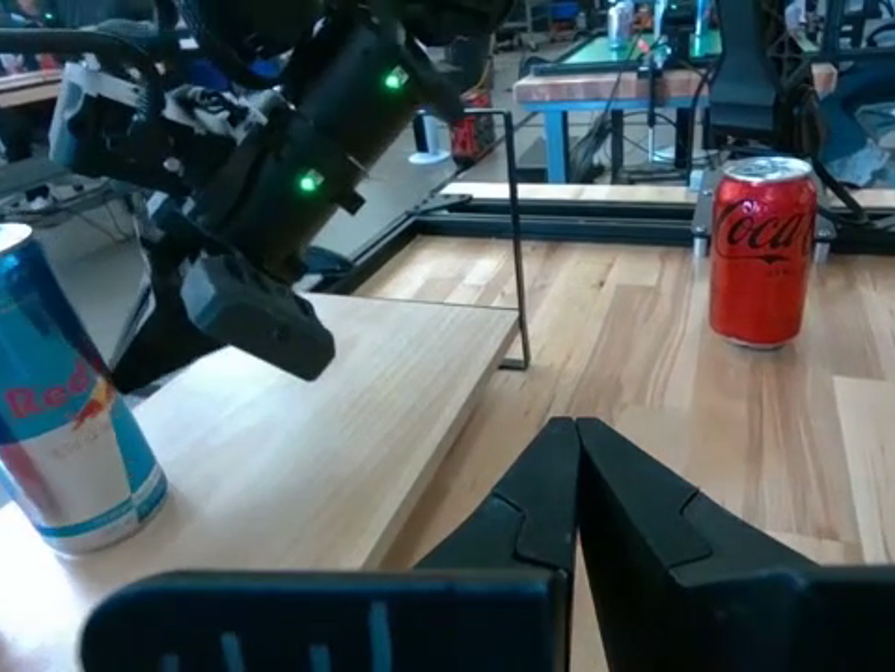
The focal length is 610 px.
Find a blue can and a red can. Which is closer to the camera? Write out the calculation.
Blue can: pixel (15, 370), depth ≈ 22.3 cm
Red can: pixel (765, 202), depth ≈ 37.7 cm
Compare the depths: 22.3 < 37.7
Answer: blue can
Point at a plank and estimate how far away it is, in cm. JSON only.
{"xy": [301, 460], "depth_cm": 30.8}
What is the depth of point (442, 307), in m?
0.434
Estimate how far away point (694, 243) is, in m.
0.588
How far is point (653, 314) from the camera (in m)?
0.492
